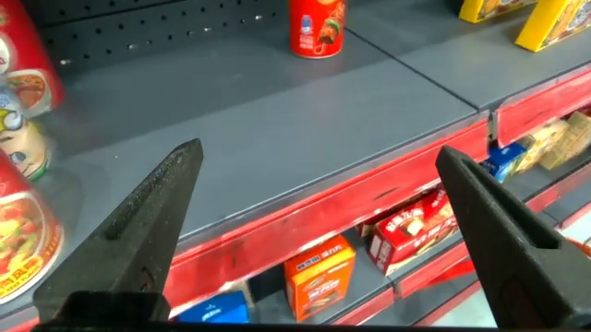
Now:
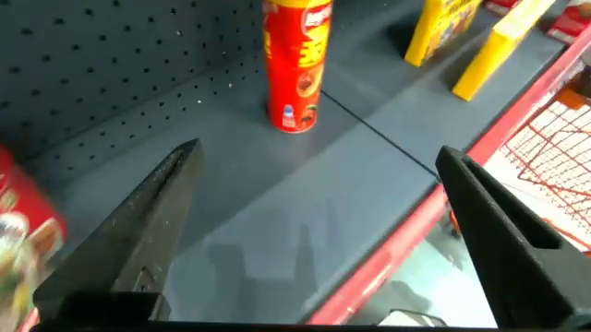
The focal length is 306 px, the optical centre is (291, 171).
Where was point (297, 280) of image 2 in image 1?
[269, 175]
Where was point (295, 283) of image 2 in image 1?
[266, 177]
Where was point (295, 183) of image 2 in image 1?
[298, 96]
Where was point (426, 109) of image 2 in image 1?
[476, 54]
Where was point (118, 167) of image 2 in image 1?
[129, 66]
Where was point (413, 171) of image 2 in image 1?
[447, 103]
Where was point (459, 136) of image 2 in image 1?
[518, 80]
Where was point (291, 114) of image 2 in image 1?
[308, 30]
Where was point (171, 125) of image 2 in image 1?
[190, 43]
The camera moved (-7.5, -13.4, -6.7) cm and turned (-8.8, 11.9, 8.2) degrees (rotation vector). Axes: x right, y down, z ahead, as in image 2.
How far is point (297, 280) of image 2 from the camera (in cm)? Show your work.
In image 1: (269, 175)
Lens distortion: small
Corrected for the turn = (269, 175) rotated by (8.8, -11.9, -8.2) degrees = (200, 135)
Shift in y = 135 − 280 = -145 px
Pixels from centre = 135 − 171 = -36 px
Depth = (focal length × move down − pixels from centre × move ahead) / shift = (306 × (-13.4) − (-36) × (-6.7)) / (-145) = (-4100.4 − 241.2) / (-145) = -4341.6 / (-145) = 29.9 cm
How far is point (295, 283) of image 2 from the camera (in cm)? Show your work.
In image 1: (266, 177)
Lens distortion: small
Corrected for the turn = (266, 177) rotated by (8.8, -11.9, -8.2) degrees = (197, 137)
Shift in y = 137 − 283 = -146 px
Pixels from centre = 137 − 171 = -34 px
Depth = (focal length × move down − pixels from centre × move ahead) / shift = (306 × (-13.4) − (-34) × (-6.7)) / (-146) = (-4100.4 − 227.8) / (-146) = -4328.2 / (-146) = 29.6 cm
